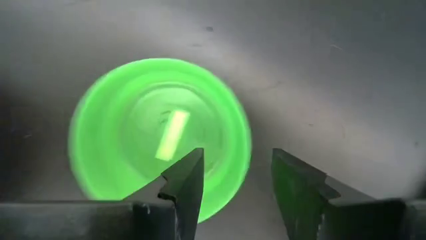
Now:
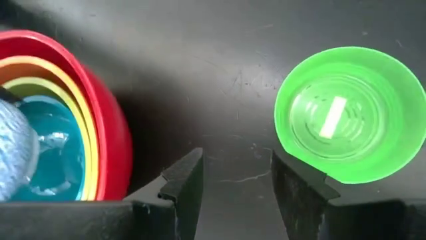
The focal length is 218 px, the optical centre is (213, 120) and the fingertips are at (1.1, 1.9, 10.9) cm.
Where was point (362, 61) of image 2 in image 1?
[186, 70]
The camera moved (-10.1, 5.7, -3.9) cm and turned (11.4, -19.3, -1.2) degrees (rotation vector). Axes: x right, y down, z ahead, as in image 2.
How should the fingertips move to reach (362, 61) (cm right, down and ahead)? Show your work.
Same point in image 1: (186, 70)
Lens distortion: small
With the camera's turn undone = (186, 70) rotated by (-11.4, 19.3, 1.2) degrees = (261, 114)
Parallax in x = 261 - 362 = -101 px
Pixels from centre = 261 - 213 = 48 px
Depth = (focal length · move right - pixels from centre · move ahead) / parallax = (218 · (-10.1) - 48 · (-3.9)) / (-101) = (-2201.8 - (-187.2)) / (-101) = -2014.6 / (-101) = 19.9 cm
Right of the camera ≈ 13.8 cm
Down from the camera ≈ -5.5 cm
From the fingertips = (right, down, depth) - fingertips = (13.8, -5.5, 19.9) - (1.1, 1.9, 10.9) = (12.7, -7.4, 9.0) cm
Is that point where the fingertips would close? no
